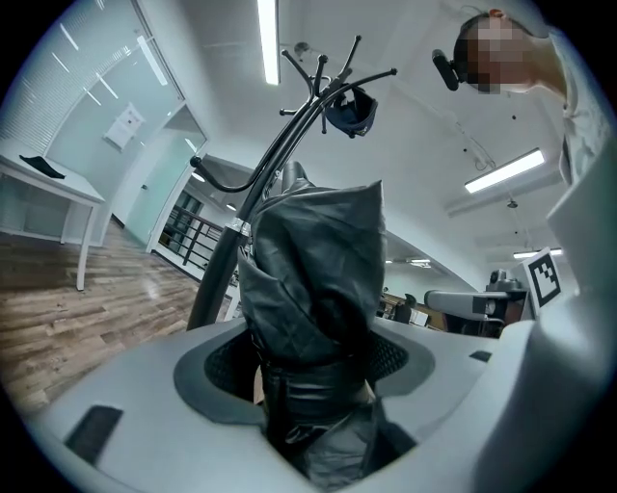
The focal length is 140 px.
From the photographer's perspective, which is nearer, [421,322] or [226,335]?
[226,335]

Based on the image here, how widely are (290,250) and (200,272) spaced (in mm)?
2892

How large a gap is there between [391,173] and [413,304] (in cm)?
244.3

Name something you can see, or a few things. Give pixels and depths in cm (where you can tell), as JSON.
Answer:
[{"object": "dark cap", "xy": [349, 112]}, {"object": "rack", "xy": [289, 143], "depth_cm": 26.9}, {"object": "folded black umbrella", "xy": [313, 289], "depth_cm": 7.3}]

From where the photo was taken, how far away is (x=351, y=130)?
34.5cm

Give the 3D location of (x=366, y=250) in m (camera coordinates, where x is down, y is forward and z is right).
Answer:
(0.002, 0.076, 0.032)

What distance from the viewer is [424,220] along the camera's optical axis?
8.972 feet

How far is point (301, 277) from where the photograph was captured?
76mm

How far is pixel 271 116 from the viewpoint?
7.205 ft

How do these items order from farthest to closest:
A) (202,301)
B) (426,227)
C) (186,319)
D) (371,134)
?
(426,227), (371,134), (186,319), (202,301)

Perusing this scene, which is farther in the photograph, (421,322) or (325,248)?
(421,322)

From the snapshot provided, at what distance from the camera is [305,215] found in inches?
2.97

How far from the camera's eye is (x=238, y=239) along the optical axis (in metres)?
0.236

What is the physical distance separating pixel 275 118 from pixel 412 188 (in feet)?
10.264

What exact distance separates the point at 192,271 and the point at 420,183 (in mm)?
4846

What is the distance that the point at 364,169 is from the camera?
2.514 metres

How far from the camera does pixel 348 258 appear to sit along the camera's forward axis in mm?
75

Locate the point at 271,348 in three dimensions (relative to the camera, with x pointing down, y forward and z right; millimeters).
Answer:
(59, 73, -21)
